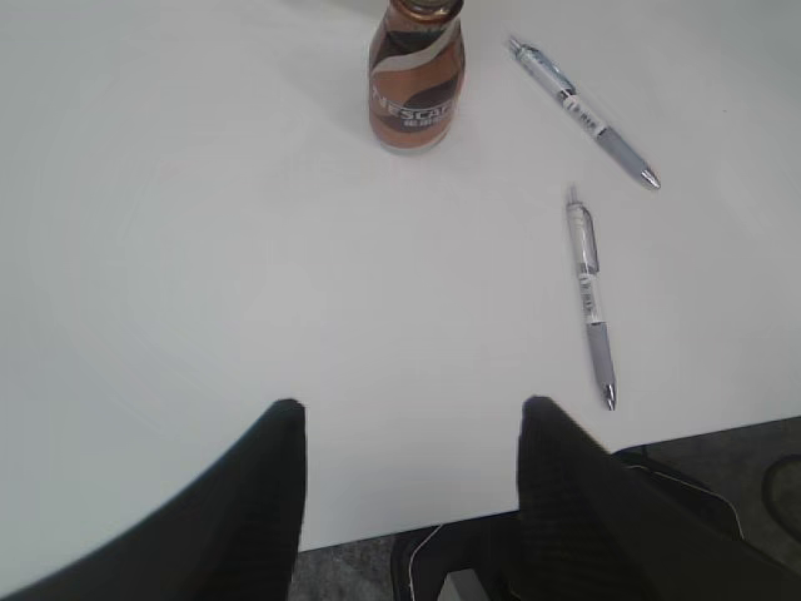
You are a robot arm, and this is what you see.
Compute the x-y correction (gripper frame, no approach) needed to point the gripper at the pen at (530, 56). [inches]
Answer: Go 3.4 in to the right and 2.5 in up.
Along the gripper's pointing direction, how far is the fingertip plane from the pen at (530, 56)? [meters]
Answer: 0.369 m from the fingertips.
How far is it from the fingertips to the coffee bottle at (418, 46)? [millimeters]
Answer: Around 248 mm, I'd say.
